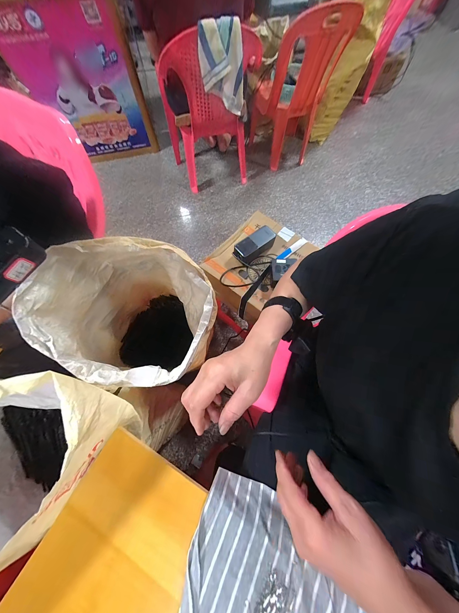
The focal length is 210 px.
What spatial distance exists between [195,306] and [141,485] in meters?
0.347

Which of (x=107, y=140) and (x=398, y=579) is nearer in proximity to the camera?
(x=398, y=579)

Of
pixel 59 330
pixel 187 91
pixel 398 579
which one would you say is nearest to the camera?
pixel 398 579

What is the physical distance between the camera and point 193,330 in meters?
0.597

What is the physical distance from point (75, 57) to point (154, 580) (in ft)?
6.166

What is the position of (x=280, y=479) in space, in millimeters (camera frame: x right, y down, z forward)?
(60, 204, 242)

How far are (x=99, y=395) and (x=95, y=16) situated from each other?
158.0cm

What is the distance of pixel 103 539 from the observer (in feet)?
1.008

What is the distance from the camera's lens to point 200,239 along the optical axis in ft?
3.858

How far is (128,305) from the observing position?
79.0 centimetres

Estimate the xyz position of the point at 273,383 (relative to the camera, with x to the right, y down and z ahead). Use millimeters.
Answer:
(91, 158, 424)

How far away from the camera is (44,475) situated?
52.1 centimetres

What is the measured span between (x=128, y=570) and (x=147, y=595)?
0.039 meters

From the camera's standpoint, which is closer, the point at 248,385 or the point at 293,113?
the point at 248,385

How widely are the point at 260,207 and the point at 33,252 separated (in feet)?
4.057

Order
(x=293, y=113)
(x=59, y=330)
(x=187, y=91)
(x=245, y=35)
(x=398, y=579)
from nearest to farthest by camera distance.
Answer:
(x=398, y=579) → (x=59, y=330) → (x=245, y=35) → (x=187, y=91) → (x=293, y=113)

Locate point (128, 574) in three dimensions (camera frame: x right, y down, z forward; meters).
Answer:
(-0.144, 0.382, 0.290)

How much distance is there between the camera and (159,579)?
0.290 metres

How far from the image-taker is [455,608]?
18.6cm

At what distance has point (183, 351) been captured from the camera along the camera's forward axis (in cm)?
76.8

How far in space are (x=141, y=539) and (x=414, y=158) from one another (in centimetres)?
225.8

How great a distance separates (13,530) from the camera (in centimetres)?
42.6

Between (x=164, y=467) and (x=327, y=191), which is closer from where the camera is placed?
(x=164, y=467)
